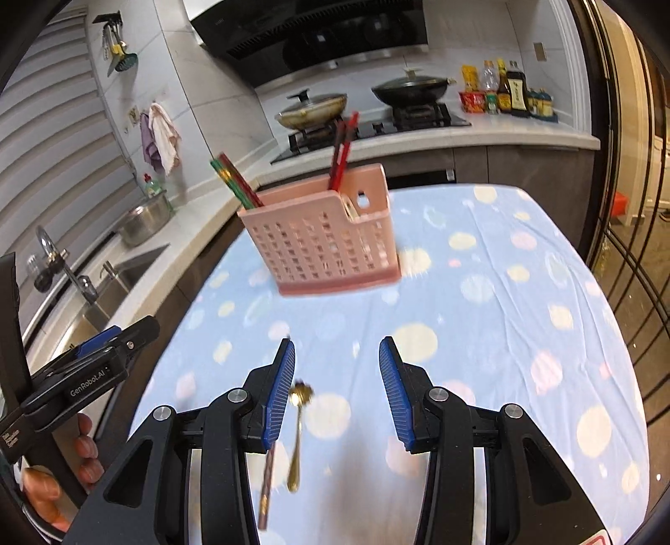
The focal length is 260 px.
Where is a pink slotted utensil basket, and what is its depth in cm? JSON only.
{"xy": [313, 248], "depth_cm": 31.9}
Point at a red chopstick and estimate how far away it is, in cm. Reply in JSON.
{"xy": [352, 123], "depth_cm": 26.7}
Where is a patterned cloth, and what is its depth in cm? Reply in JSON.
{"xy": [494, 305], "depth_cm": 26.8}
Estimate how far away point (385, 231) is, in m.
0.299
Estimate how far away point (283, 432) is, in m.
0.231
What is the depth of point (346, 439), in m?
0.211
